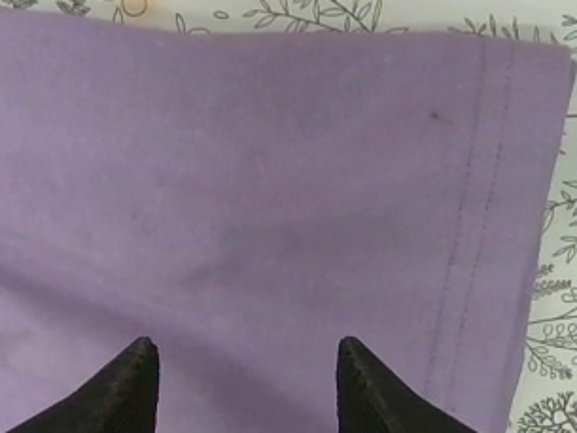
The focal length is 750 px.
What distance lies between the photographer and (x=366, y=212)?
20.5 centimetres

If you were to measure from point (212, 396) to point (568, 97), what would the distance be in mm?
129

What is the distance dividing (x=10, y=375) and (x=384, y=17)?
0.508ft

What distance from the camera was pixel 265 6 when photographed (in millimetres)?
195

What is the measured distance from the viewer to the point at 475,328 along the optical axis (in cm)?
20.9

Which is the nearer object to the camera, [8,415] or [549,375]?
[549,375]

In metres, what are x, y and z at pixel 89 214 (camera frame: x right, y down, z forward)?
(-0.058, 0.000, 0.213)

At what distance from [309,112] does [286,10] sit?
27 mm

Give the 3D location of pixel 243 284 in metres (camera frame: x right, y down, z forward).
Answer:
(-0.013, 0.020, 0.213)

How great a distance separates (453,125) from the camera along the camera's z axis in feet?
0.65

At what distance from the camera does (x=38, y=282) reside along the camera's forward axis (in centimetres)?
22.0

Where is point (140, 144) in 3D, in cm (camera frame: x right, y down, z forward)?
(-4.1, -2.0, 20.7)

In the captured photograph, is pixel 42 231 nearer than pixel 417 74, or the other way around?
pixel 417 74

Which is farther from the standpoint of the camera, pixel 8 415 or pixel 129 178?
pixel 8 415

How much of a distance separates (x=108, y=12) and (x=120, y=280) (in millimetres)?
76

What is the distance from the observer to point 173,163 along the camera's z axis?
20.7cm

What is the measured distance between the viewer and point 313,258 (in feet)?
0.69

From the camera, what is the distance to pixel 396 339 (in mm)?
212

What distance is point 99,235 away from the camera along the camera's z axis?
21.4cm

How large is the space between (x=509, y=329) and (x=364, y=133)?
68mm

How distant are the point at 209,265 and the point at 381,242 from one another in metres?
0.05
